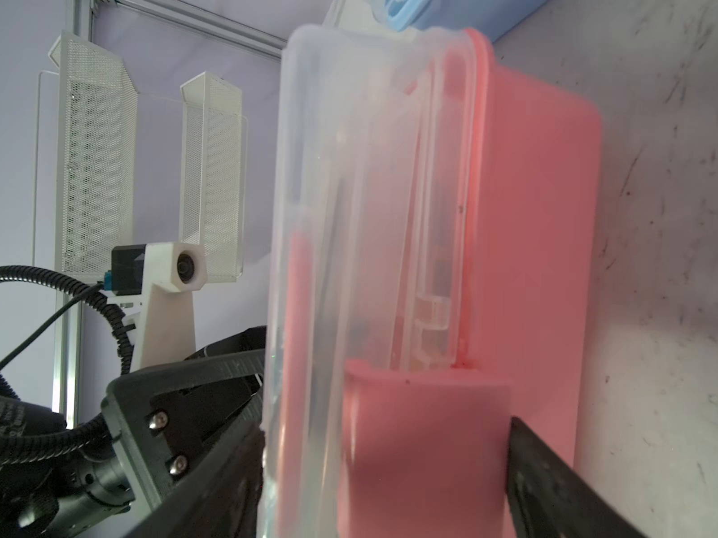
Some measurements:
By my estimate, the spot at column 451, row 443 is 8.0 cm from the camera.
Between the spot at column 458, row 479 and the spot at column 226, row 89, the more distant from the lens is the spot at column 226, row 89.
Comparing how far the spot at column 595, row 311 and the spot at column 97, row 270 are from the camera, the nearer is the spot at column 595, row 311.
